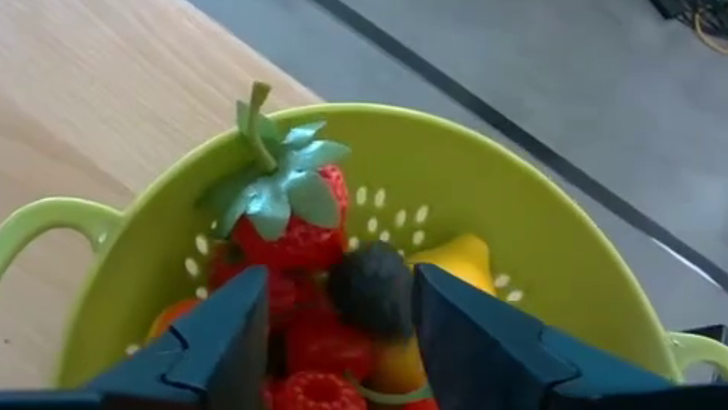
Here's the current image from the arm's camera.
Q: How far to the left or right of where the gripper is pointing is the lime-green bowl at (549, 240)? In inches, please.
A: right: 2.5 in
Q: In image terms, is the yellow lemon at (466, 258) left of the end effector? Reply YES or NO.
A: NO
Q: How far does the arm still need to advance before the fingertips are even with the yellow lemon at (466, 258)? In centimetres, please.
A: roughly 4.2 cm
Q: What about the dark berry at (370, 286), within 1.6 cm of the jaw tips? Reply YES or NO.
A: NO
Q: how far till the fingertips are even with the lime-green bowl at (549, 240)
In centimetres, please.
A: roughly 4.2 cm
